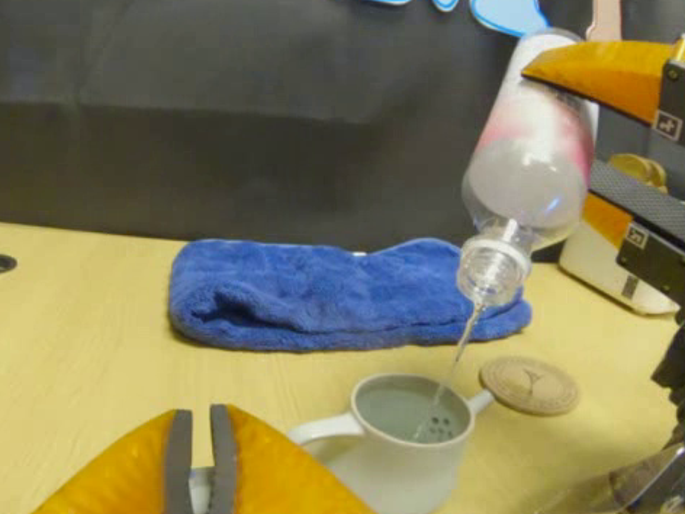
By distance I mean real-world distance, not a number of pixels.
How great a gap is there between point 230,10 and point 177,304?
41.0 cm

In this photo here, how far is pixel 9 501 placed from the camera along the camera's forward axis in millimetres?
149

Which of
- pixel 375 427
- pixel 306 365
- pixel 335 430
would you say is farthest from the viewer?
pixel 306 365

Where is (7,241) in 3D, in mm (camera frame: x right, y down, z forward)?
(-394, -12, 448)

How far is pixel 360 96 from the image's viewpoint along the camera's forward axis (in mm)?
577

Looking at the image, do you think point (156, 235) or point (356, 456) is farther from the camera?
point (156, 235)

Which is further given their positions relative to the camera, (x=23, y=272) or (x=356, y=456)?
(x=23, y=272)

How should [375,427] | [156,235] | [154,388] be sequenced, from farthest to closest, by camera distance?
[156,235]
[154,388]
[375,427]

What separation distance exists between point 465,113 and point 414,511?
0.587m

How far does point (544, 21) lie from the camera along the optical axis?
0.625 metres

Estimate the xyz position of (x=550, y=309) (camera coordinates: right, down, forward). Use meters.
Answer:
(0.277, 0.082, 0.561)

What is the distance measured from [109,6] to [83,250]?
34.7cm

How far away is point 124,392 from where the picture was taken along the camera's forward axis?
0.266m

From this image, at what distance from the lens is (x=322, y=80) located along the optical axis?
1.817 feet

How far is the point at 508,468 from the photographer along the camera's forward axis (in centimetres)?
26.6

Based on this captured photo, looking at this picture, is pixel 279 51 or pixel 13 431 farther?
pixel 279 51

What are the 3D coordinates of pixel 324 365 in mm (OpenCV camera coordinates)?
(-11, 99, 368)

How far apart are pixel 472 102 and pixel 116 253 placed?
542mm

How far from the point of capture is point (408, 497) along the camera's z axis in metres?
0.197

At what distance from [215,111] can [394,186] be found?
0.268 m

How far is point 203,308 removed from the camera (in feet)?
1.160

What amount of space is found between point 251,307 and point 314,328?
0.058 metres

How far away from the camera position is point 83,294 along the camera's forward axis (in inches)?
15.00
